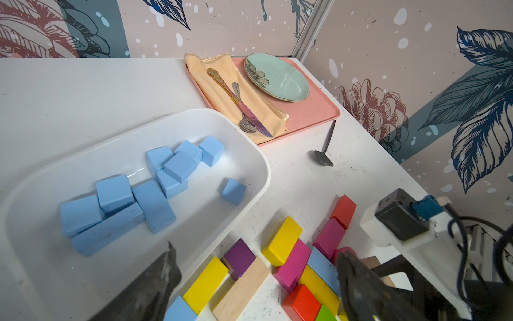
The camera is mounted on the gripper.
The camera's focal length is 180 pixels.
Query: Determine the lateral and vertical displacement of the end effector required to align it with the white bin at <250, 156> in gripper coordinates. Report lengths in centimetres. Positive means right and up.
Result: -0.8, -4.0
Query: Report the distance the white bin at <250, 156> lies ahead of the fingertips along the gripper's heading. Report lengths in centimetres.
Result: 19.4
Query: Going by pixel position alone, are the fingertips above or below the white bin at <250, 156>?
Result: below
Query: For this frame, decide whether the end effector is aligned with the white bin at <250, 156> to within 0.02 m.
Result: no
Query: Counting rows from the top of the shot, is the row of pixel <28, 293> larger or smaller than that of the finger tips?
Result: larger
